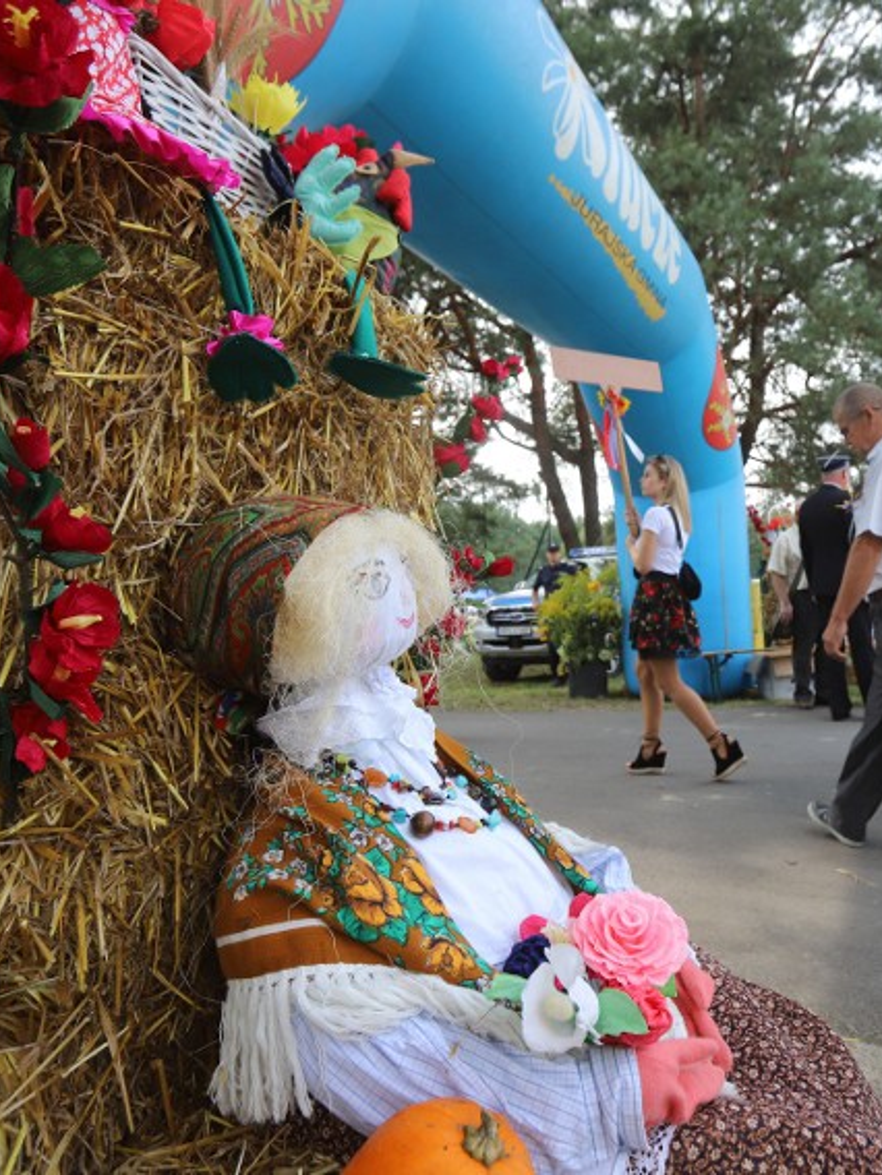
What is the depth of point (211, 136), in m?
1.50
